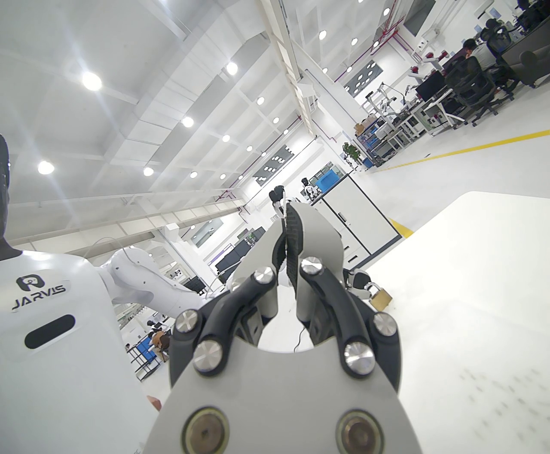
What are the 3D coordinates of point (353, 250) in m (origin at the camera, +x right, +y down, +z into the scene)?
(0.853, 0.383, 2.331)

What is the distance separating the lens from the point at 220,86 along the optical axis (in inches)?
144.48

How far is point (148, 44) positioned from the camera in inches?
91.00

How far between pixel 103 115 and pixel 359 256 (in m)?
3.865

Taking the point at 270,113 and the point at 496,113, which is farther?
the point at 270,113

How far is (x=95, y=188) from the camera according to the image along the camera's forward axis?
337.9 cm

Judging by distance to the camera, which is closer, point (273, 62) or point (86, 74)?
point (86, 74)

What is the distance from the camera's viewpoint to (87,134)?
8.718 ft

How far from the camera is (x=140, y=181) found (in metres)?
4.052

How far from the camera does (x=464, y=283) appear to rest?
13.55 inches

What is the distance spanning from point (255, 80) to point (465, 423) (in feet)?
16.500

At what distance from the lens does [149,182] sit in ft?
14.063

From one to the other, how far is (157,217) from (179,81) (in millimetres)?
3520

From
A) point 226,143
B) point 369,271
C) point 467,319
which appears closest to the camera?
point 467,319

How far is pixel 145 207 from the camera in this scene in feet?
15.434

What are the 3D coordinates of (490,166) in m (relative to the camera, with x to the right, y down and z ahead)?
(2.078, -0.501, 1.888)

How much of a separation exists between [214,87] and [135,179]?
7.762 ft

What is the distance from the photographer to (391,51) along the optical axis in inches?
232.54

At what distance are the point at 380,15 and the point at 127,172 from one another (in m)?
7.169

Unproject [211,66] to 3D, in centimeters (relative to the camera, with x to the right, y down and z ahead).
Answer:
(-104.1, -228.4, 297.9)

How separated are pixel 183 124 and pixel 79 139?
1.654 metres

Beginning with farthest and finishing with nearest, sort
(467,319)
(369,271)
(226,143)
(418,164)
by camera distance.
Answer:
(226,143)
(418,164)
(369,271)
(467,319)

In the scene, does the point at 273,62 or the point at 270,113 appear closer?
the point at 273,62
